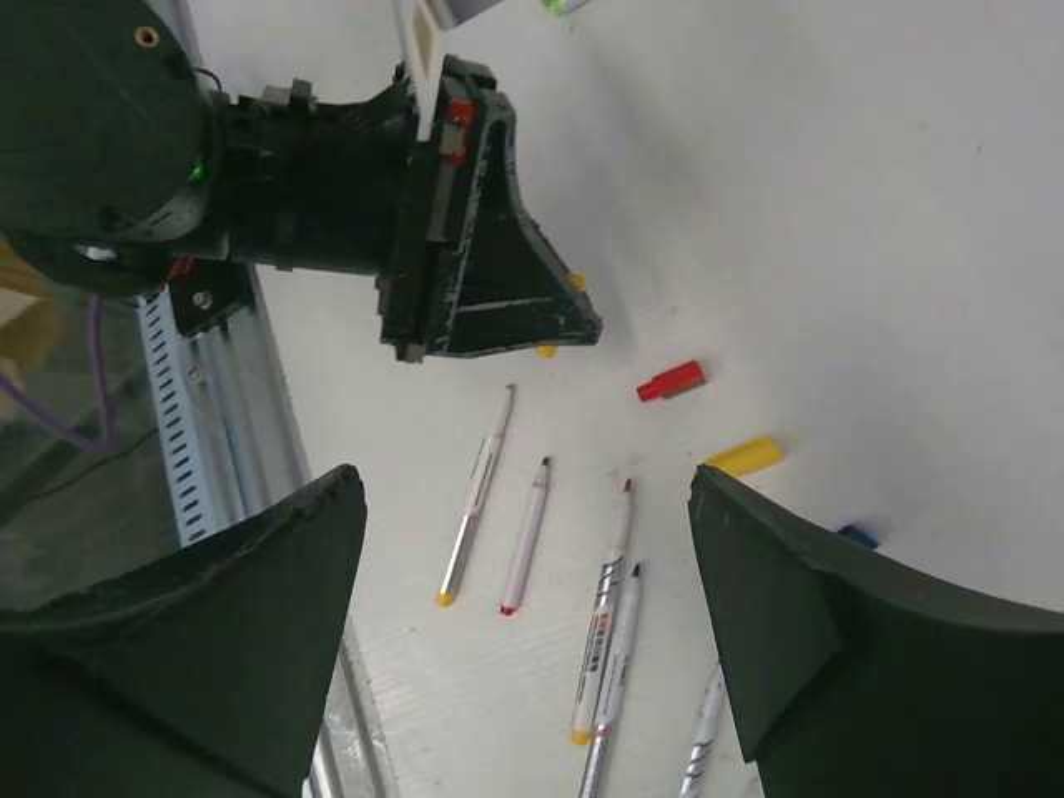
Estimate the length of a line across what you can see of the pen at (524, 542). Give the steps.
True size ≈ 8.8 cm
Edge pixels: (507, 615), (546, 457)
Size in pixels = sqrt((546 - 507)^2 + (615 - 457)^2) = 163 px
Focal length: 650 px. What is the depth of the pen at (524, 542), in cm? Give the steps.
Depth = focal length * true size / size in pixels = 650 * 8.8 / 163 = 35.1 cm
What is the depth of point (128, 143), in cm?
14.2
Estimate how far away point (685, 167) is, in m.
0.353
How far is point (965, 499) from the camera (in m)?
0.280
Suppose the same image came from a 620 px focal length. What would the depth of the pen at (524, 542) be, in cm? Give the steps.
Depth = focal length * true size / size in pixels = 620 * 8.8 / 163 = 33.5 cm
